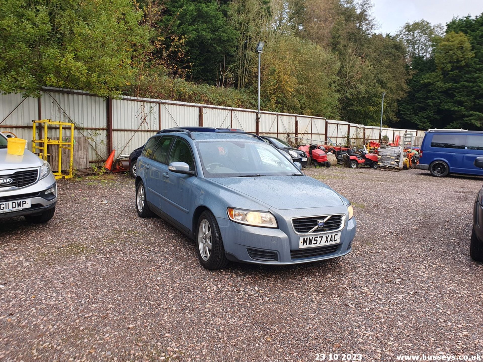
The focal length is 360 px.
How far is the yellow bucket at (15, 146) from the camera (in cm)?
561.3
